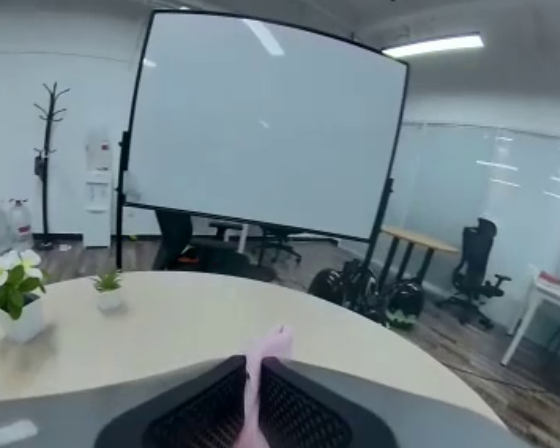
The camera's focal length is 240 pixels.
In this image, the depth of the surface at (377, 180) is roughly 107.1 centimetres.
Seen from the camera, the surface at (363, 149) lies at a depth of 102.7 centimetres.
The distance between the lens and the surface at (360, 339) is 47.3 centimetres.
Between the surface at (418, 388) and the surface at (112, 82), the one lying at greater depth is the surface at (112, 82).
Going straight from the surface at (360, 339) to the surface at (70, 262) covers 247.5 centimetres.
